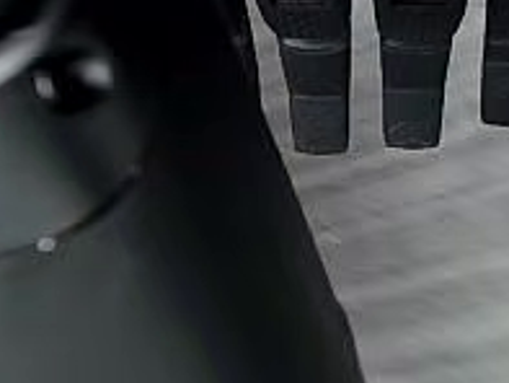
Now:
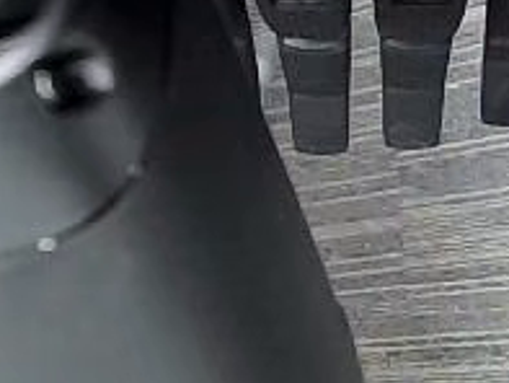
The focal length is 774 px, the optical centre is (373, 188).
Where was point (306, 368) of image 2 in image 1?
on the gripper
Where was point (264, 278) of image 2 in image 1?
on the gripper
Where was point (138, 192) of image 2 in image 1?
on the gripper
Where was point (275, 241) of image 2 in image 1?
on the gripper
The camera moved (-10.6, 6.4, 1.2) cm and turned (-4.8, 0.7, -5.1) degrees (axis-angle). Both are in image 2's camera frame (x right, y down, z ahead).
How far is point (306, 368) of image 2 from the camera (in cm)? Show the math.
Match in image 1: it moves with the camera, so can't triangulate
Depth by eye ≈ 7.5 cm
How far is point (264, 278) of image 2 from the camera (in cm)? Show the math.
Match in image 1: it moves with the camera, so can't triangulate
Depth by eye ≈ 7.0 cm
